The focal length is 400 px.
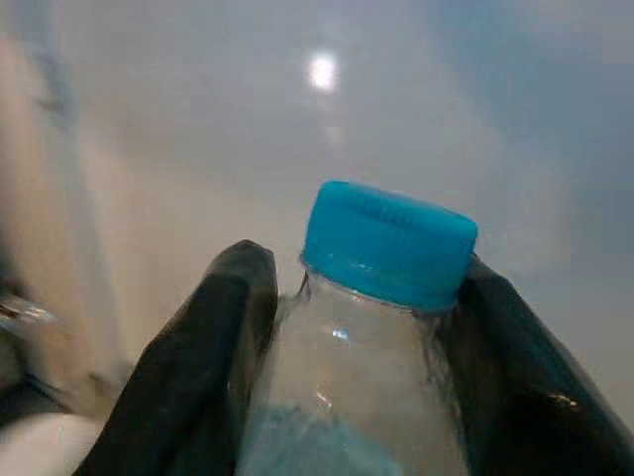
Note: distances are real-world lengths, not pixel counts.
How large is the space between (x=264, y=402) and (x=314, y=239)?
0.107ft

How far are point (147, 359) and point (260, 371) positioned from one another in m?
0.024

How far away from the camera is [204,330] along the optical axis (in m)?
0.063

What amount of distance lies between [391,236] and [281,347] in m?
0.031

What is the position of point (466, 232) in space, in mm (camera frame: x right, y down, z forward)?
(28, 0, 72)

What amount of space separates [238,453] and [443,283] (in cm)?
4.7

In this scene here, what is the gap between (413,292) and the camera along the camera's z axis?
0.072 m

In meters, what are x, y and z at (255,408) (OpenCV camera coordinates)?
(-0.011, 0.033, 0.076)

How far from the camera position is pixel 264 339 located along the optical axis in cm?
8.0

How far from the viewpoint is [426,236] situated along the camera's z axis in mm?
71

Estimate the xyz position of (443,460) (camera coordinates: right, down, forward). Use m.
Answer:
(0.024, 0.042, 0.073)

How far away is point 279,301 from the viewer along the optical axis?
0.290ft

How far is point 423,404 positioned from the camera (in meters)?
0.074

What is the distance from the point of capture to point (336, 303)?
0.253 feet

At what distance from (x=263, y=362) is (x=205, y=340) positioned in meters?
0.021

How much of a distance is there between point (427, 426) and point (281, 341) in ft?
0.104

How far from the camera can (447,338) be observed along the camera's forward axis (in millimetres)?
79

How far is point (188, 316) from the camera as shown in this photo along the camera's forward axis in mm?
65
